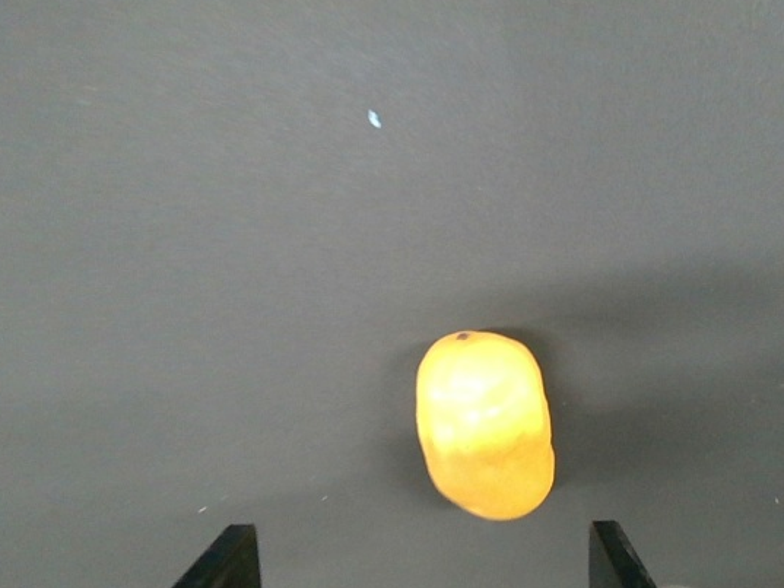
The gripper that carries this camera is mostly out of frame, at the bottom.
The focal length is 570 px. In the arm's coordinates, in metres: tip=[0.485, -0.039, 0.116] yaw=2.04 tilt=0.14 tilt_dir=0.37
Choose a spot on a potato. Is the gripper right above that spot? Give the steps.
Potato: pixel (483, 423)
Spot straight below the gripper: (439, 450)
Error right in the picture: about 0.019 m
Error up in the picture: about 0.013 m
Picture right, in the arm's axes = (cos(yaw), sin(yaw)) = (cos(2.04), sin(2.04)) = (-0.452, 0.892)
Picture up, in the arm's axes = (-sin(yaw), cos(yaw)) = (-0.892, -0.452)
Move = error right * picture right + error up * picture up = 0.019 * (-0.452, 0.892) + 0.013 * (-0.892, -0.452) = (-0.020, 0.011) m
Target = tip + move = (0.485, -0.039) + (-0.020, 0.011) = (0.465, -0.028) m
Distance to move = sqrt((-0.020)^2 + 0.011^2) = 0.023 m
Lined up (within 0.02 m)? 0.023 >= 0.02, so no
